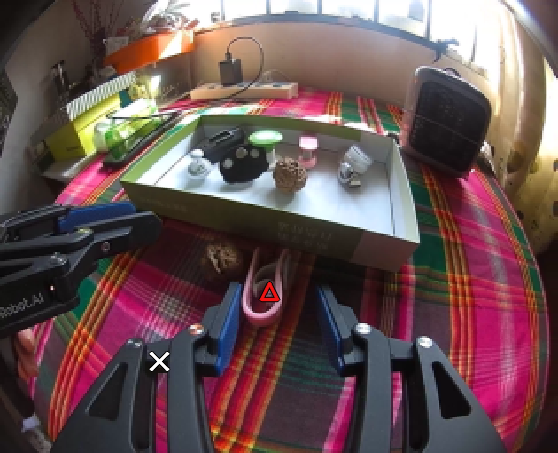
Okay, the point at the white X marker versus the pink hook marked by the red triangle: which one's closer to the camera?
point at the white X marker
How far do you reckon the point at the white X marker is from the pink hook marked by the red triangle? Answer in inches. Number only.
3
